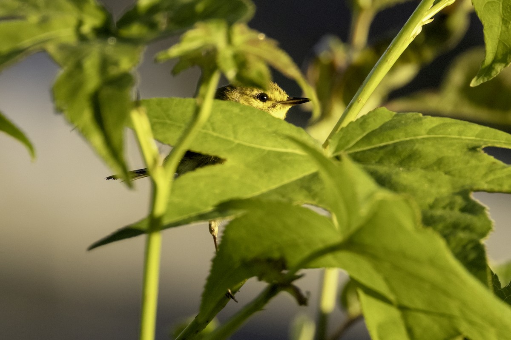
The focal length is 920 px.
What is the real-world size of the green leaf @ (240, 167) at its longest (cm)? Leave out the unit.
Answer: 7.8
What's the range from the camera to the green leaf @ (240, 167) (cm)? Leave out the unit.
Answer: 28.4
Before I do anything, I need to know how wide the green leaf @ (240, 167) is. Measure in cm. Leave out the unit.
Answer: 3.6
